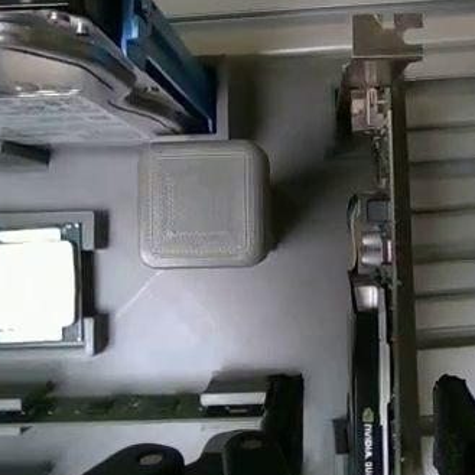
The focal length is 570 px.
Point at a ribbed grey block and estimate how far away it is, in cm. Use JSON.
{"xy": [202, 201], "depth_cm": 12.6}
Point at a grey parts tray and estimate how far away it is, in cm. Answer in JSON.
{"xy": [293, 303], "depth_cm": 26.3}
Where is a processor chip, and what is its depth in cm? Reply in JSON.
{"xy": [31, 286], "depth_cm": 24.6}
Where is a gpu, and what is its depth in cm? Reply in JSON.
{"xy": [376, 303], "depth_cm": 18.9}
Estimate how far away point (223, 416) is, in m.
0.232
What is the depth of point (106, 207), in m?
0.264
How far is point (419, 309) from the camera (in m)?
0.269
